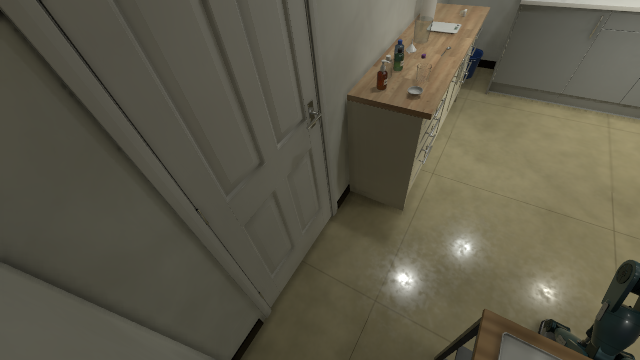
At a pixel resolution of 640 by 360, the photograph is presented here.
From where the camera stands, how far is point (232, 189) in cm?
109.0

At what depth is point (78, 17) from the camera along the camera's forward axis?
530 millimetres

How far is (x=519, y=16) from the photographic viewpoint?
242.7 cm

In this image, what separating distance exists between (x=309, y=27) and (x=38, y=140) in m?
0.960

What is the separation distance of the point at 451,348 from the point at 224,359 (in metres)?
1.124

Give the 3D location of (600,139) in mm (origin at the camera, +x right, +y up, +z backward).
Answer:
(2451, 354, -2425)

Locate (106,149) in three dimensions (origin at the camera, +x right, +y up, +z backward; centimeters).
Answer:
(-49.4, 7.1, -64.2)

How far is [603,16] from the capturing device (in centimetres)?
213.8

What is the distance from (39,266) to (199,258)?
0.470 meters

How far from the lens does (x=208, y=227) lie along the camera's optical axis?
1026mm

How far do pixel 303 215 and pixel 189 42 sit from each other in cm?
117.8

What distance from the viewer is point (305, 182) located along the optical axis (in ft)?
5.248

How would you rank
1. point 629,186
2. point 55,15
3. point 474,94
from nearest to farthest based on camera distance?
1. point 55,15
2. point 629,186
3. point 474,94

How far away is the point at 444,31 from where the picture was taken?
203.3cm

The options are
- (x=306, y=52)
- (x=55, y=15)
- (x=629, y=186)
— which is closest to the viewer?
(x=55, y=15)

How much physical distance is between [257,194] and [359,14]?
1079 millimetres

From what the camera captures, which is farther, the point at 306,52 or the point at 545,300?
the point at 545,300

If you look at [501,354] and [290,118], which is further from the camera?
[290,118]

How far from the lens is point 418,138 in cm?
159.9

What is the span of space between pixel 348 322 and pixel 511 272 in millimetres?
1084

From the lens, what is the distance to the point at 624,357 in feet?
4.273

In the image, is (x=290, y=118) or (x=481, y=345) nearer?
(x=481, y=345)

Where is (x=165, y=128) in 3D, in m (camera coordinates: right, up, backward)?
(-0.420, 0.140, -0.755)
